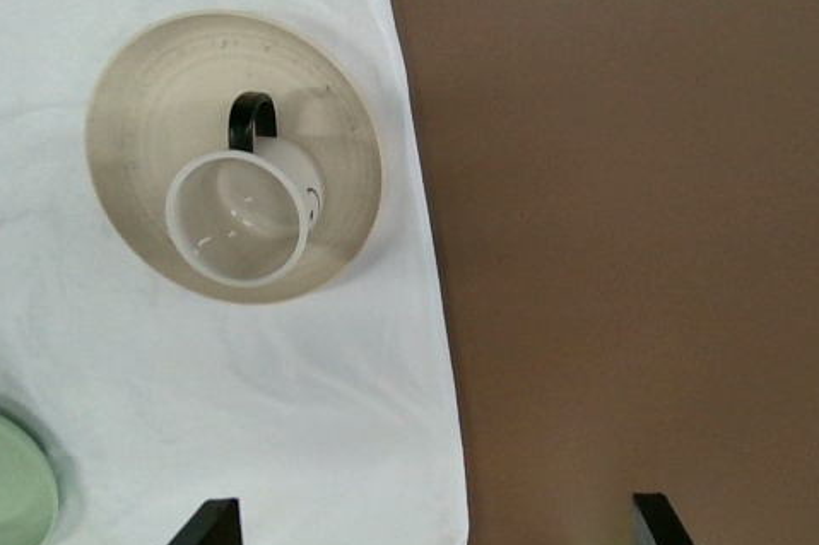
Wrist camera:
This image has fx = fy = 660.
Prompt: To get the mug more centred, should the arm rotate the camera a bit left?
Response: Yes.

Prompt: Swinging the camera right or left would put the mug closer to the centre of view. Which is it?
Response: Left.

